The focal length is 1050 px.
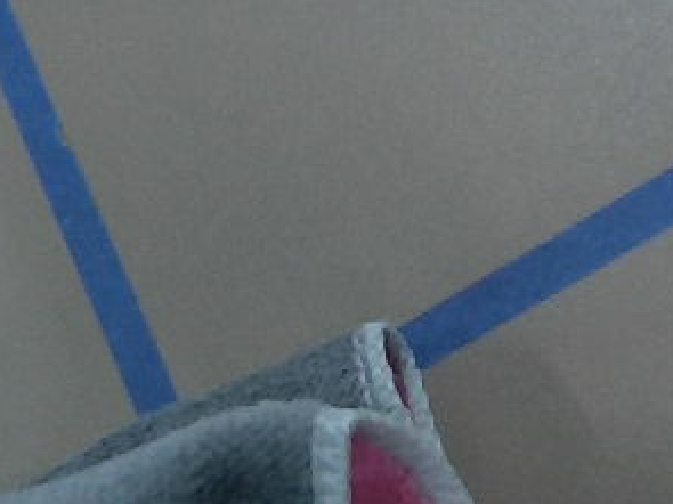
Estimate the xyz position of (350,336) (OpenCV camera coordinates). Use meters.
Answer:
(0.003, 0.016, 0.200)

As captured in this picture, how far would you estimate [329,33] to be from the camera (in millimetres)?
231

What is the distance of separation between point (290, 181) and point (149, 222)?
0.03 metres

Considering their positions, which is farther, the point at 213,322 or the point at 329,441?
the point at 213,322

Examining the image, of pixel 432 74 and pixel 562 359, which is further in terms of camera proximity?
pixel 432 74

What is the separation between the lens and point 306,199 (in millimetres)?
222

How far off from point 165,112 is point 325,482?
103mm

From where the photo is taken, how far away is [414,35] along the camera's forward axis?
0.730ft

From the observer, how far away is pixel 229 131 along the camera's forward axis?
23.4cm

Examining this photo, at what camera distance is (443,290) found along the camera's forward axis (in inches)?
8.06

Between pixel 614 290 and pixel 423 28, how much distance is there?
0.228 feet

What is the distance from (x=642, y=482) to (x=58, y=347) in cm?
12.8

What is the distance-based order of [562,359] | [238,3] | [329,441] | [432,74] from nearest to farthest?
[329,441] < [562,359] < [432,74] < [238,3]

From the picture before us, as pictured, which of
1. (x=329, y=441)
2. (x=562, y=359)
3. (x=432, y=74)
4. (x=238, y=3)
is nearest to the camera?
(x=329, y=441)

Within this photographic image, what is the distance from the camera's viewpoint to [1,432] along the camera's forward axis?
0.774 feet

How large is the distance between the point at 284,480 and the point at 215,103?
0.311 ft

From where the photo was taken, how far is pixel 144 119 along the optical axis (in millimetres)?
243

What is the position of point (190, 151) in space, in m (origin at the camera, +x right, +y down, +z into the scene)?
(-0.031, -0.021, 0.236)

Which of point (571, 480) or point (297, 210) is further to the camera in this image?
point (297, 210)

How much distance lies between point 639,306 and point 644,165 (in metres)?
0.03

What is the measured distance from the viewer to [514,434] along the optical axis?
0.628ft

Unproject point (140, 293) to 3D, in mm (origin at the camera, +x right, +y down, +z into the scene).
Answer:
(-41, 9, 232)

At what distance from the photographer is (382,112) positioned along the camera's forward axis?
0.22 meters
